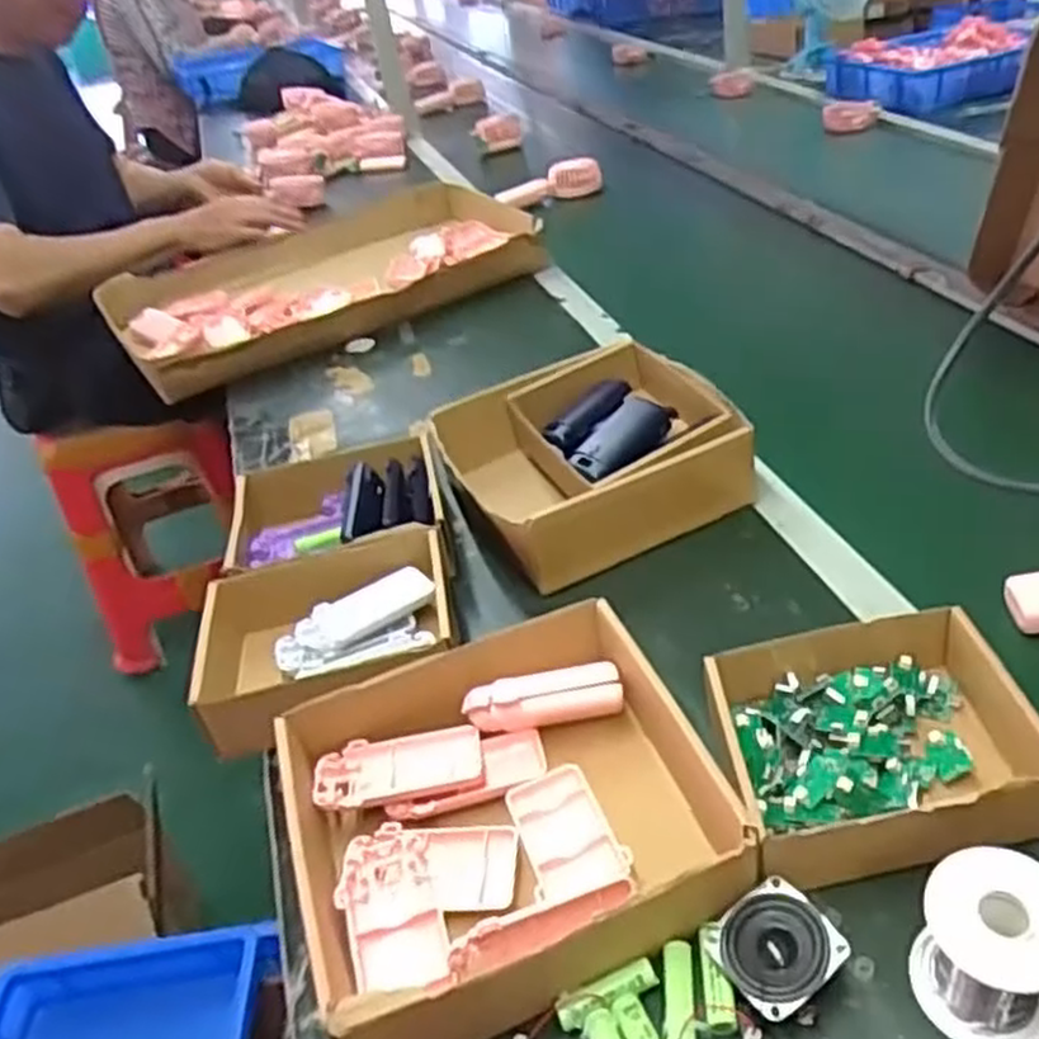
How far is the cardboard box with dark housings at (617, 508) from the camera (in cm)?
78.6
